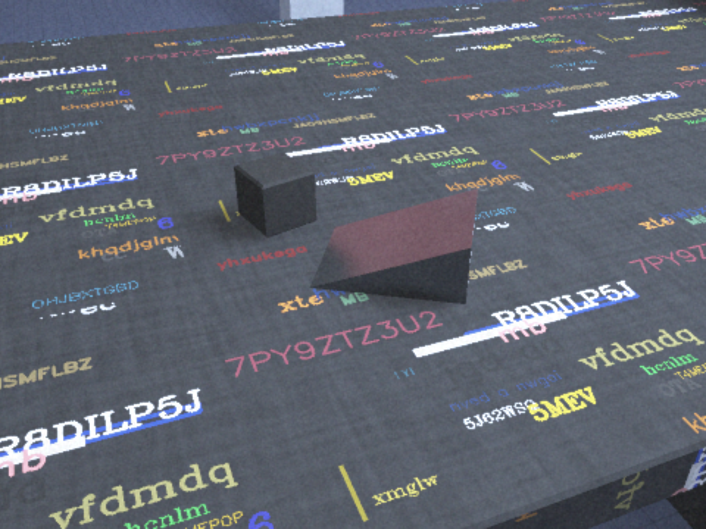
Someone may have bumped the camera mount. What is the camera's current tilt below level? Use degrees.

34 degrees

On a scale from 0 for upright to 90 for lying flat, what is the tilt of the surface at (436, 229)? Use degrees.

67 degrees

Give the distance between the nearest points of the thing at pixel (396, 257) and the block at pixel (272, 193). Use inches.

0.5 inches

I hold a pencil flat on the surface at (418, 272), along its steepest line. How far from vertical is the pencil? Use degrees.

0 degrees

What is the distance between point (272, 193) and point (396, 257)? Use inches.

3.3 inches

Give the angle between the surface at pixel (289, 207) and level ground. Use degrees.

90 degrees

